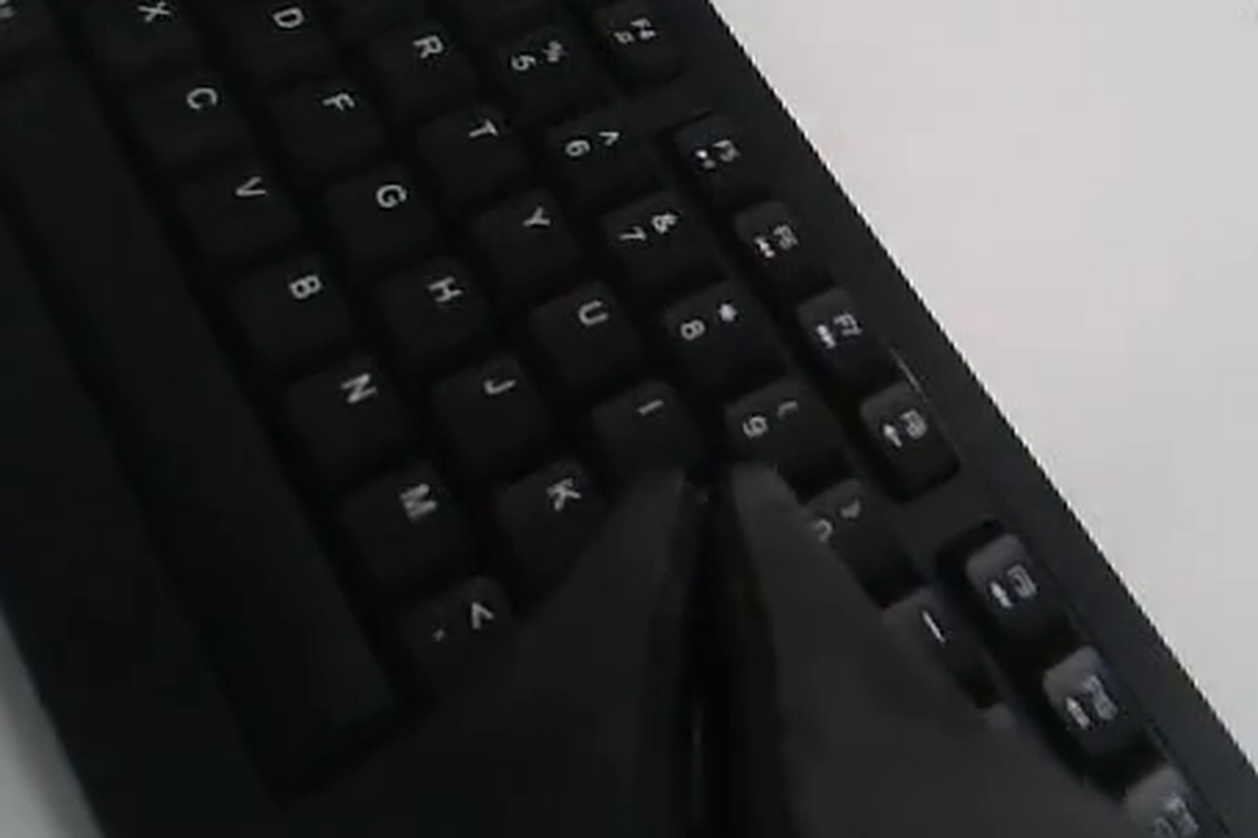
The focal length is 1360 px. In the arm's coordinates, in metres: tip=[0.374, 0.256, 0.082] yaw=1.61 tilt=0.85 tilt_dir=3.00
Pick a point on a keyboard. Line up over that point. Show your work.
Keyboard: at (327, 197)
Where the gripper would land: (563, 748)
Error right in the picture ≈ -0.043 m
Error up in the picture ≈ 0.082 m
Picture right, in the arm's axes = (cos(yaw), sin(yaw)) = (cos(1.61), sin(1.61)) = (-0.039, 0.999)
Picture up, in the arm's axes = (-sin(yaw), cos(yaw)) = (-0.999, -0.039)
Move = error right * picture right + error up * picture up = -0.043 * (-0.039, 0.999) + 0.082 * (-0.999, -0.039) = (-0.080, -0.046) m
Goal = tip + move = (0.374, 0.256) + (-0.080, -0.046) = (0.294, 0.210) m
Length of the move = sqrt((-0.080)^2 + (-0.046)^2) = 0.092 m
Already lined up (within 0.02 m)? 0.092 >= 0.02, so no
